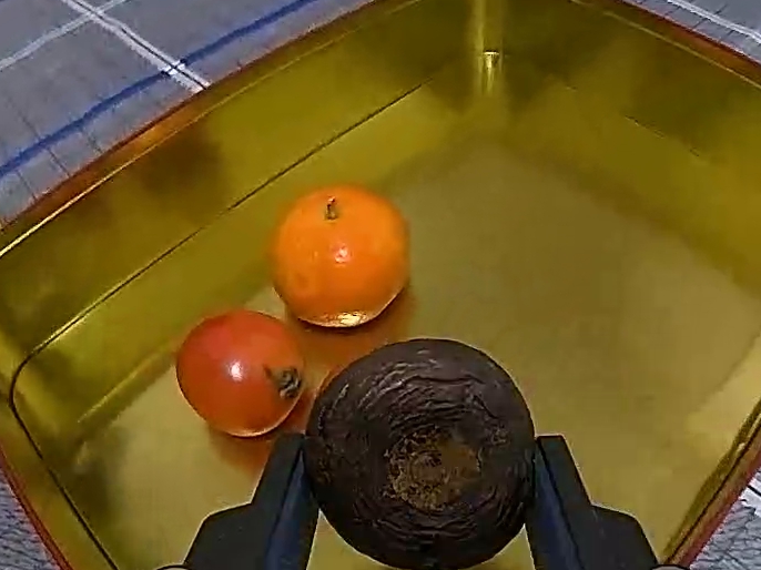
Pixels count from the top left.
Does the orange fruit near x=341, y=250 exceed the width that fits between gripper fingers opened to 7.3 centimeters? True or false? False.
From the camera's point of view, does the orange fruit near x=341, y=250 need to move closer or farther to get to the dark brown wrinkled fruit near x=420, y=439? Closer.
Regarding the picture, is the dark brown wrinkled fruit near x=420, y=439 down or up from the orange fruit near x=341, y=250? Down.
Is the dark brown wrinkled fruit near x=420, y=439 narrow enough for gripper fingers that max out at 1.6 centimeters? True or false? False.
